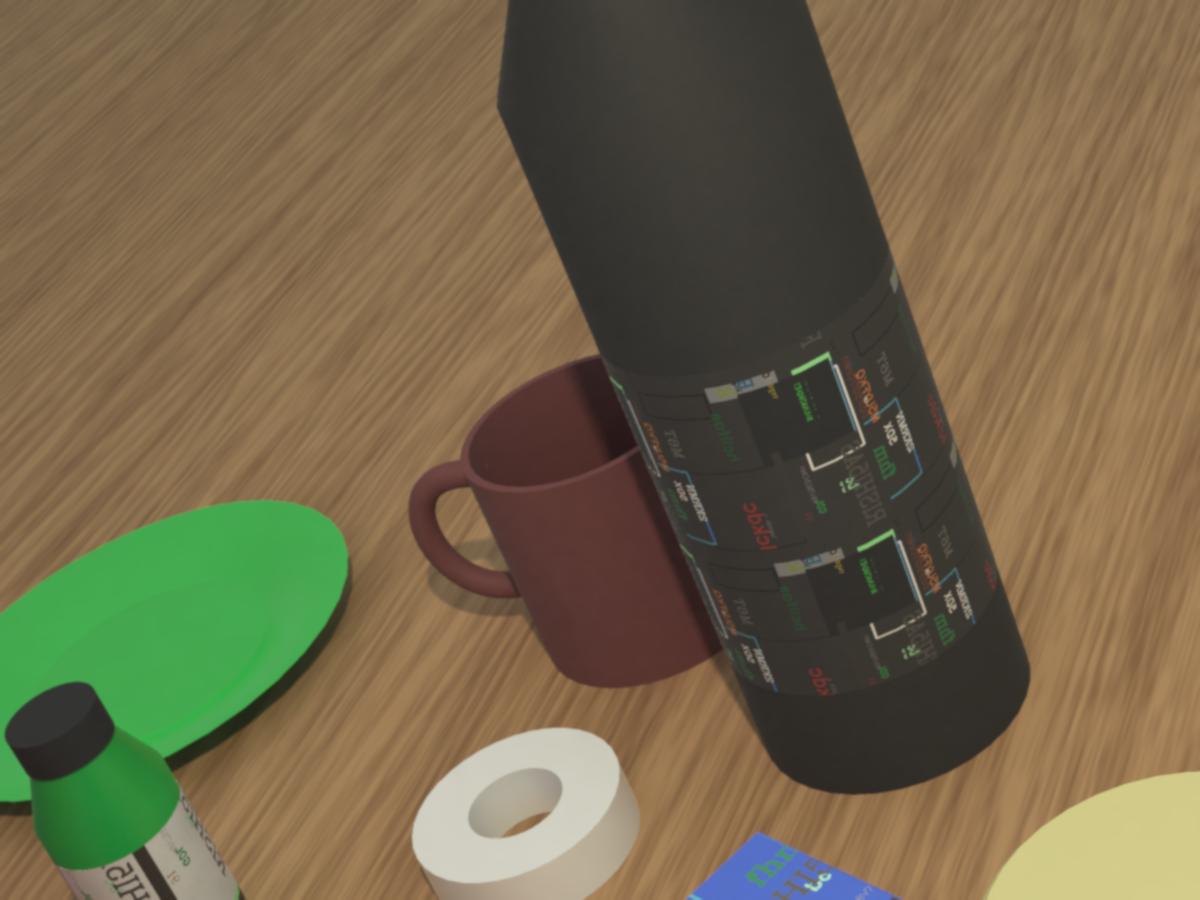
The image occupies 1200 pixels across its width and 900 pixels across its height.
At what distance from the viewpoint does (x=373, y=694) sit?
0.841m

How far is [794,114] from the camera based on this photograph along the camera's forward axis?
0.598 meters

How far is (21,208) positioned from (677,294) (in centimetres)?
93.7

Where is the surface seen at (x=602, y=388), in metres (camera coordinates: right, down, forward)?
(0.001, -0.022, 0.817)

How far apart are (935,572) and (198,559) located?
39.5 cm

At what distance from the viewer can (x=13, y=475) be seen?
1118 mm

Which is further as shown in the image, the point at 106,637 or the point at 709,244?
the point at 106,637

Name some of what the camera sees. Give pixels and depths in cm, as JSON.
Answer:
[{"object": "bottle", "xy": [111, 805], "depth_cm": 69.0}, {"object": "mug", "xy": [574, 531], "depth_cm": 75.4}]

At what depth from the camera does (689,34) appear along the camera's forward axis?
22.87 inches

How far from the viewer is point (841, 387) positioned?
628mm

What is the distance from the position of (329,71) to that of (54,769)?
2.780 ft

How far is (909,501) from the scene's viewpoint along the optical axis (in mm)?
652

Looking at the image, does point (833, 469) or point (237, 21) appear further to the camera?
point (237, 21)

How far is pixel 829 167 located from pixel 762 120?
0.095 ft

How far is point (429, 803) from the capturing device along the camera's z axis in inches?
29.12

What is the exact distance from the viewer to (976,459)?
2.715 feet

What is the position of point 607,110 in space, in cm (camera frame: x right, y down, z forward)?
(0.2, -8.6, 58.4)

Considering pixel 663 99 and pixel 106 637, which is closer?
pixel 663 99
